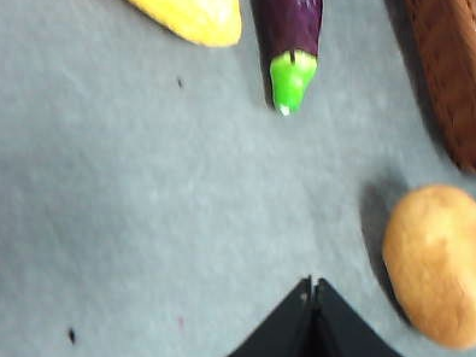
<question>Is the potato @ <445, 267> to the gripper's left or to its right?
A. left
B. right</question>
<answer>B.</answer>
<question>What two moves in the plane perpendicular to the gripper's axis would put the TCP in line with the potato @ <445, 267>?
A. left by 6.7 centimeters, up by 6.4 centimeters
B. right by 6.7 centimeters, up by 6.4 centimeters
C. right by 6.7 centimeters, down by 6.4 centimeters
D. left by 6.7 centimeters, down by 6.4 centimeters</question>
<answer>C.</answer>
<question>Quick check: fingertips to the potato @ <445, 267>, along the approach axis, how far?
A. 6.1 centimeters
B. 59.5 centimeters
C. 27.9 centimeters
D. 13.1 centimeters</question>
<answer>D.</answer>
